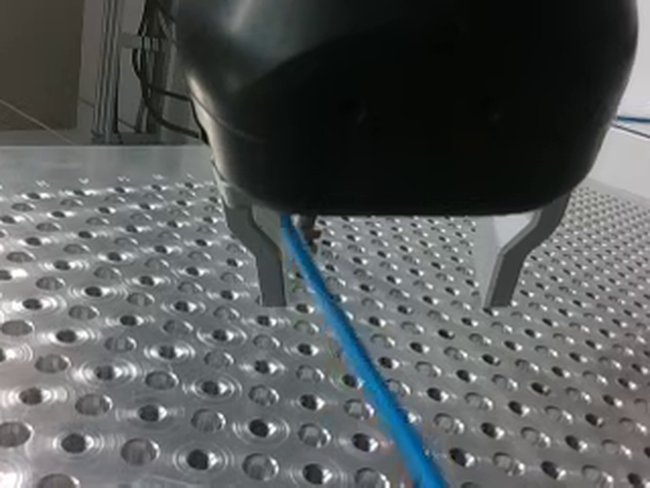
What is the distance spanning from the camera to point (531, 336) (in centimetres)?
26.0

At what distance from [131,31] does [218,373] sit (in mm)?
1938

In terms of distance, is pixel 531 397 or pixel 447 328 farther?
pixel 447 328

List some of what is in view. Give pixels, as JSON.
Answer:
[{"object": "blue cable", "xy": [350, 354]}]

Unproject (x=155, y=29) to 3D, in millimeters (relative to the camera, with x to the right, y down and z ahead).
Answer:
(-520, -658, 1939)

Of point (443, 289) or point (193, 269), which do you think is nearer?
point (193, 269)

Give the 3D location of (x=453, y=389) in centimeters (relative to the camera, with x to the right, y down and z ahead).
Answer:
(4.3, 4.8, 20.2)

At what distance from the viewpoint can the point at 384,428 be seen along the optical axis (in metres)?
0.174

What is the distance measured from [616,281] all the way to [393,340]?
191 millimetres

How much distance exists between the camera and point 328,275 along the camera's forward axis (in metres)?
0.262

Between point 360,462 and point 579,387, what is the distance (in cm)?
10.7

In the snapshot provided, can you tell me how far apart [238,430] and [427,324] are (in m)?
0.104

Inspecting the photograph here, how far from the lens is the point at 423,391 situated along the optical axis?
19.6 centimetres

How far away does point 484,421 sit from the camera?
0.620 ft

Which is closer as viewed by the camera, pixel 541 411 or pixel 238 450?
pixel 238 450

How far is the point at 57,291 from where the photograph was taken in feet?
0.655

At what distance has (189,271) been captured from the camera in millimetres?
238

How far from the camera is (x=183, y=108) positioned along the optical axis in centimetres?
206.6
